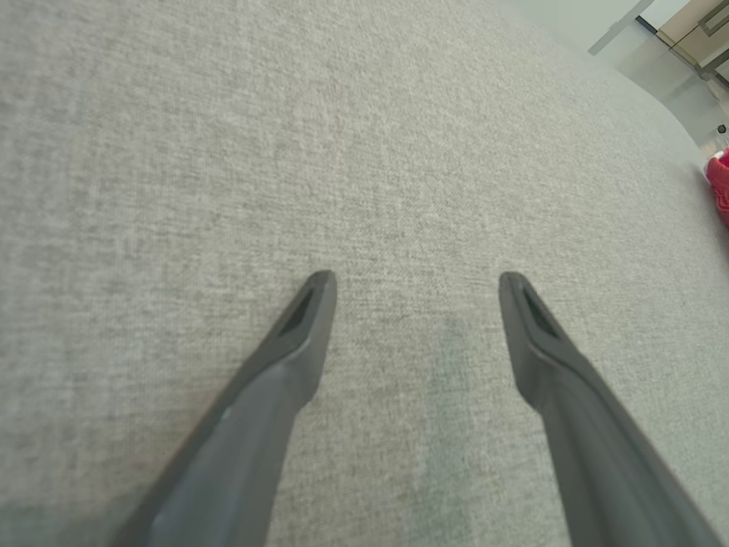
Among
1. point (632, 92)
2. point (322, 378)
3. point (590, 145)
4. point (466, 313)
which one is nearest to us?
point (322, 378)

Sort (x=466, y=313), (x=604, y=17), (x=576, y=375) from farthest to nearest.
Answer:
(x=604, y=17) > (x=466, y=313) > (x=576, y=375)

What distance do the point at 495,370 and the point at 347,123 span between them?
0.085 m

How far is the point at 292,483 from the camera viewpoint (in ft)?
0.264

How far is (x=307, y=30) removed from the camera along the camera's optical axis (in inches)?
5.13

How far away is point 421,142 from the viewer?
13.4 cm

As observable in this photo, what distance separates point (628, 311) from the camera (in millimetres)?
159

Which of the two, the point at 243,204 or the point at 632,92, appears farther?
the point at 632,92

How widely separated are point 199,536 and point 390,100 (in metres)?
0.127

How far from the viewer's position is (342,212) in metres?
0.107

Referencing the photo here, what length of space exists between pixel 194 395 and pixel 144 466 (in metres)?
0.013

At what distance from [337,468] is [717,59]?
13.170 feet

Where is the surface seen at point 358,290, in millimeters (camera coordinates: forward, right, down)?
(101, -1, 4)

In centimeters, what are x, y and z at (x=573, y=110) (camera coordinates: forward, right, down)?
(22.0, 12.1, -9.5)

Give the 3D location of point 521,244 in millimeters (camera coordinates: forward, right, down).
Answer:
(139, 56, -10)

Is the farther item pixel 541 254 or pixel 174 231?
pixel 541 254

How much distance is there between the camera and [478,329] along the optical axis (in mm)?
115

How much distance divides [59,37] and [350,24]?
91 millimetres

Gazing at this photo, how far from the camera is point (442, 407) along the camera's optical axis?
0.101 meters

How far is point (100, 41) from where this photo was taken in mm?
94

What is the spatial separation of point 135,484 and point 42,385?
0.072 feet

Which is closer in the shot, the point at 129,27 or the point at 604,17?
the point at 129,27

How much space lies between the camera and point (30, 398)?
67 millimetres
